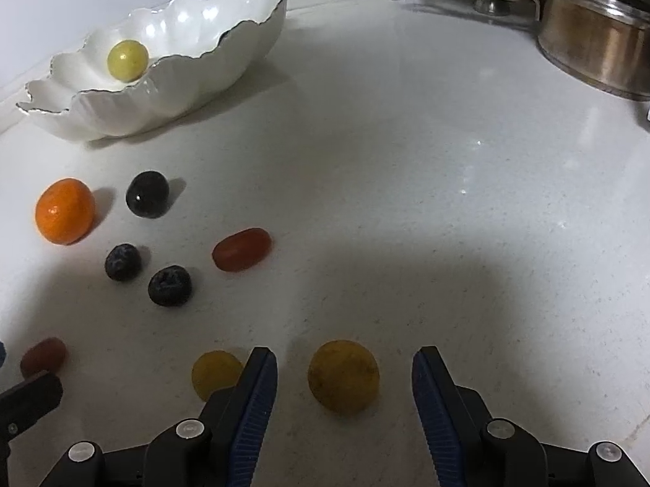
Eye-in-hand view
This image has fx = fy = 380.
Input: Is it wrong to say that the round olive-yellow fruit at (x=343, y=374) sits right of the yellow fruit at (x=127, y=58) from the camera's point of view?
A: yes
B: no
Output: B
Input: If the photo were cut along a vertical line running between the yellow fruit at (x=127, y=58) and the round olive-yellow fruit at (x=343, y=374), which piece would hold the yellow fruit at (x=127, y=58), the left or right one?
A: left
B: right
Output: A
